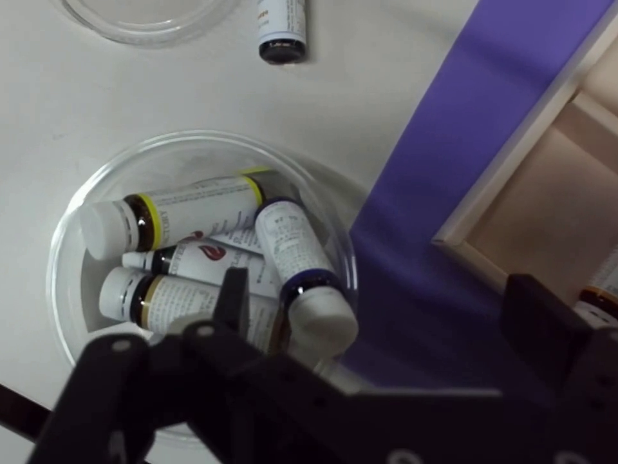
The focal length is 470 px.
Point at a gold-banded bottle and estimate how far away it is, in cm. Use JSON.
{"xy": [176, 302], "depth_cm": 18.8}
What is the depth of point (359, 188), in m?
0.249
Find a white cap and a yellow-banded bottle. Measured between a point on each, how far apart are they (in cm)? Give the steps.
White cap: at (324, 321), depth ≈ 15.9 cm
Yellow-banded bottle: at (203, 207), depth ≈ 19.6 cm
Difference across the image ≈ 6.3 cm
Depth difference = 19.6 - 15.9 = 3.7 cm
Straight-line distance = √(difference across the image² + depth difference²) = √(6.3² + 3.7²) = 7.3 cm
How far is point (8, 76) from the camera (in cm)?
25.4
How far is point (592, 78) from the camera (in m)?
0.241
